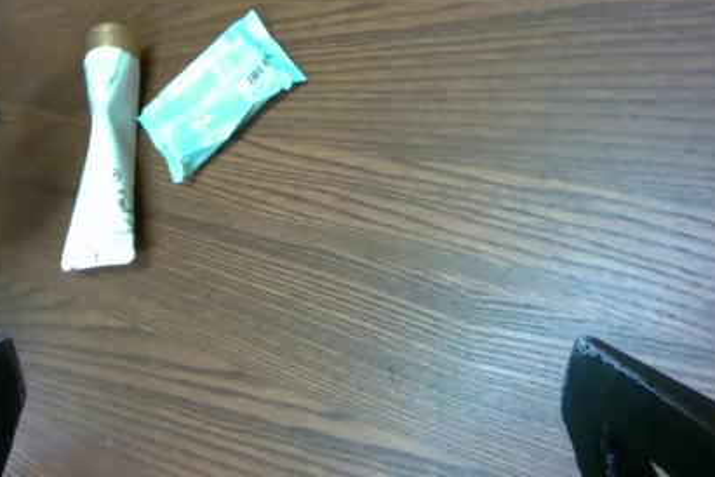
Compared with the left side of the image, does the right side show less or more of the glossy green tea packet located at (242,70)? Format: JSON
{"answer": "less"}
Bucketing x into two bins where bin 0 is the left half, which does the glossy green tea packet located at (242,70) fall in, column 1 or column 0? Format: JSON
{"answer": "column 0"}
